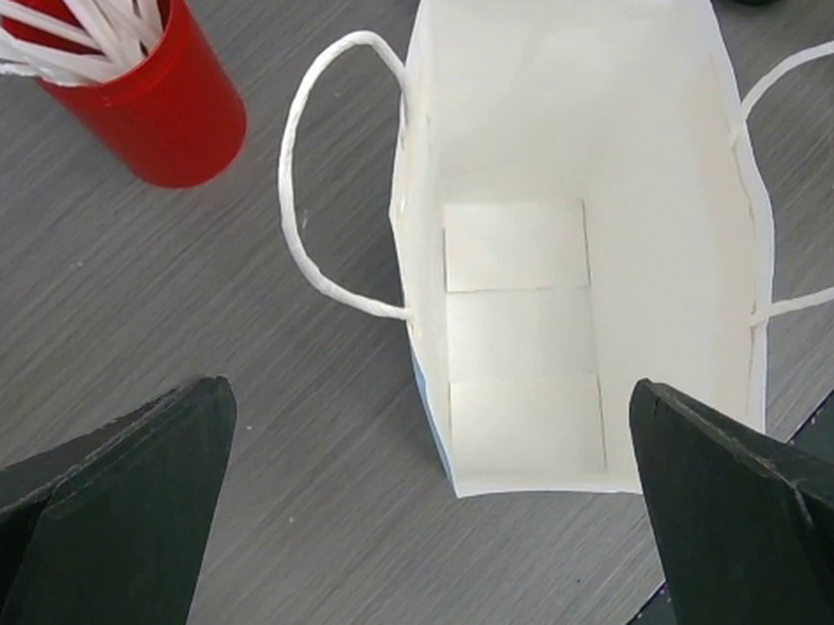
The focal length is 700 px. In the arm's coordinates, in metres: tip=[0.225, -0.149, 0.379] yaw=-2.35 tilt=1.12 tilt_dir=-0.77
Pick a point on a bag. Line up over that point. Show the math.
Bag: pixel (578, 182)
Spot straight below the gripper: (445, 454)
Offset right in the picture ≈ 0.098 m
Offset up in the picture ≈ 0.190 m
Picture right, in the arm's axes = (cos(yaw), sin(yaw)) = (cos(-2.35), sin(-2.35)) = (-0.703, -0.711)
Picture up, in the arm's axes = (-sin(yaw), cos(yaw)) = (0.711, -0.703)
Move = offset right · picture right + offset up · picture up = 0.098 · (-0.703, -0.711) + 0.190 · (0.711, -0.703) = (0.066, -0.203) m
Target = tip + move = (0.225, -0.149) + (0.066, -0.203) = (0.291, -0.352) m
Distance to move = √(0.066² + (-0.203)²) = 0.213 m
Lined up before moving (within 0.02 m)? 0.213 ≥ 0.02, so no
